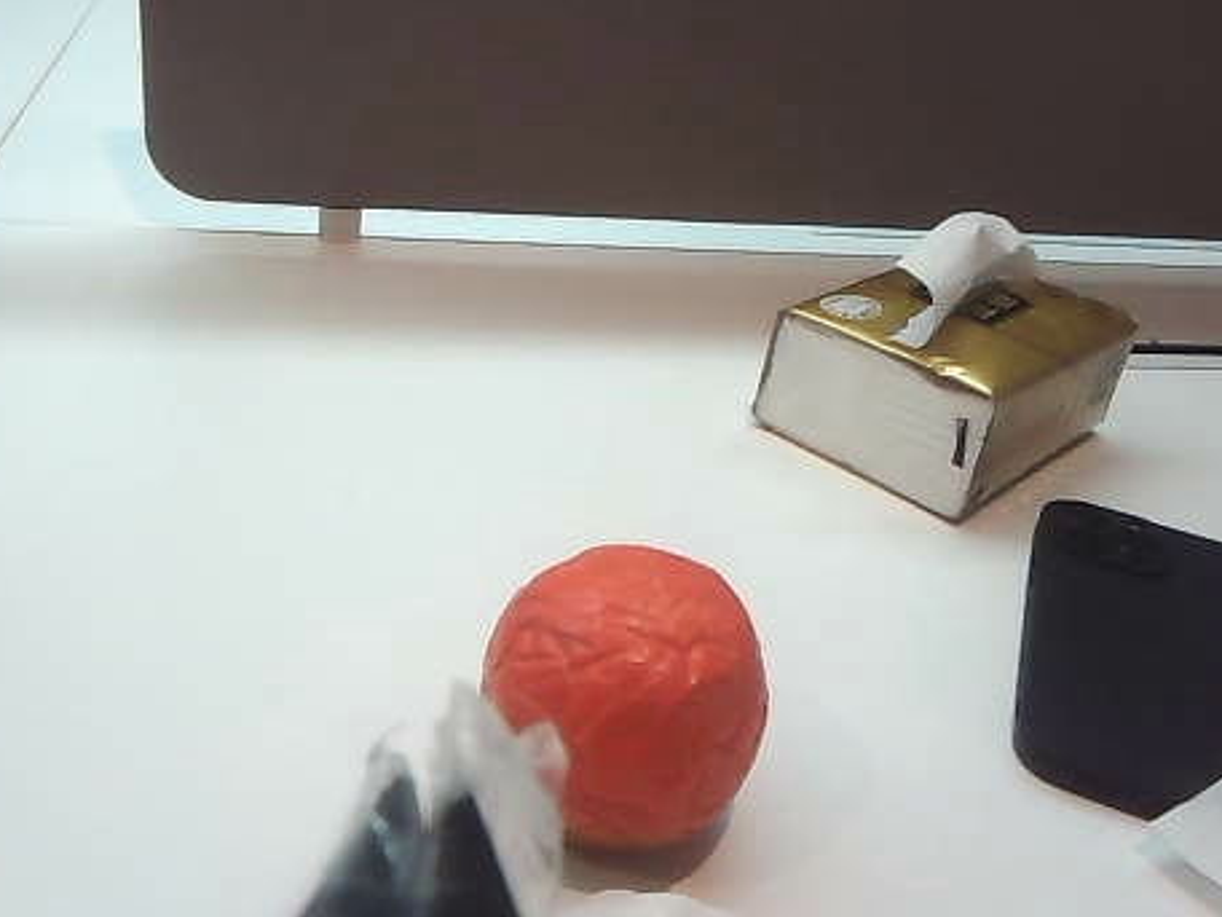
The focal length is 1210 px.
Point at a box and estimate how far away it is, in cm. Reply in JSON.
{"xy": [952, 419], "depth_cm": 46.4}
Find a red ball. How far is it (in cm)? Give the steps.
Pixel: (623, 647)
Edges: (564, 564), (713, 818)
Size in the image = √((713 - 564)² + (818 - 564)²) = 294 px
True size ≈ 6.9 cm
Depth = focal length · true size / size in the image = 1210 · 6.9 / 294 = 28.4 cm
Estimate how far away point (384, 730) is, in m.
0.341
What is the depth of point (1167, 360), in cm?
65.4
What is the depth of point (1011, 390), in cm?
46.0
